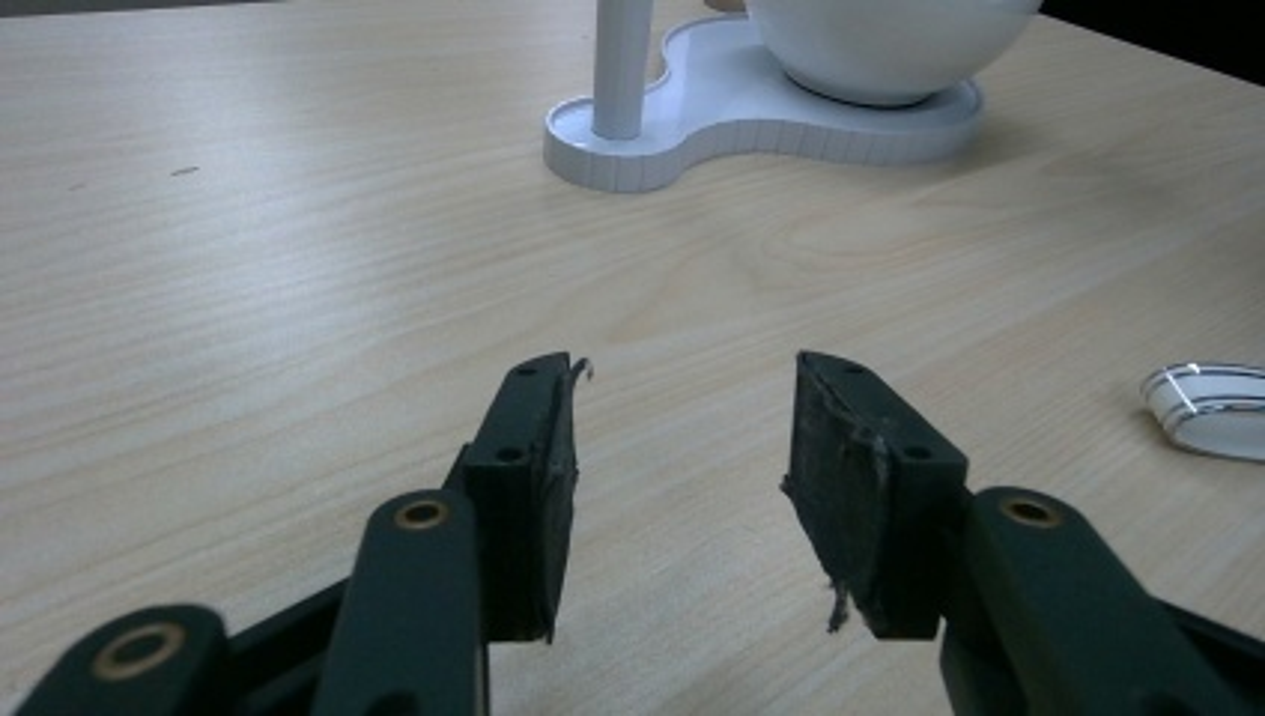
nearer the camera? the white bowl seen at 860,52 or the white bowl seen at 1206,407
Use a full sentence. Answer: Comparing how far the white bowl seen at 860,52 and the white bowl seen at 1206,407 are from the camera, the nearer is the white bowl seen at 1206,407.
